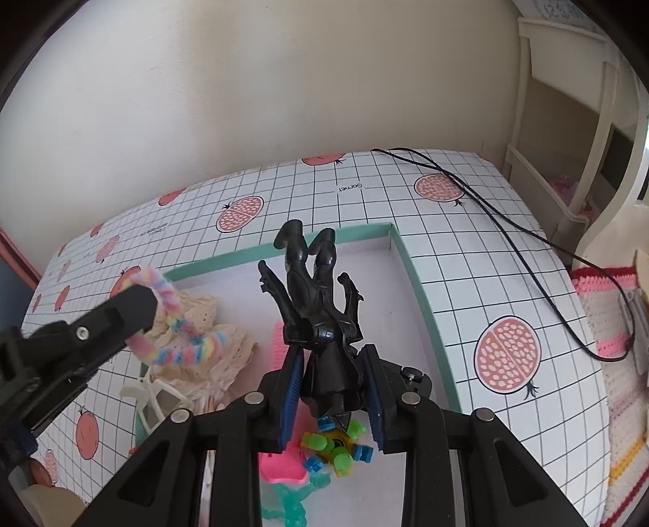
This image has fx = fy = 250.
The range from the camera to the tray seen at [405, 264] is seven inches.
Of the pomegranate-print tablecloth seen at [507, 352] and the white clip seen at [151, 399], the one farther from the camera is the pomegranate-print tablecloth.
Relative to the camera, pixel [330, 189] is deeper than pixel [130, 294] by eight inches.
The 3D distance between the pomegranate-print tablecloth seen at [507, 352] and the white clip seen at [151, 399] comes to ten inches.
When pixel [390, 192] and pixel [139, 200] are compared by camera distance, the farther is pixel [139, 200].
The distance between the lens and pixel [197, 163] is fifteen inches.
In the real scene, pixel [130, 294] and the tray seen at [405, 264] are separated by seven inches, point to point.
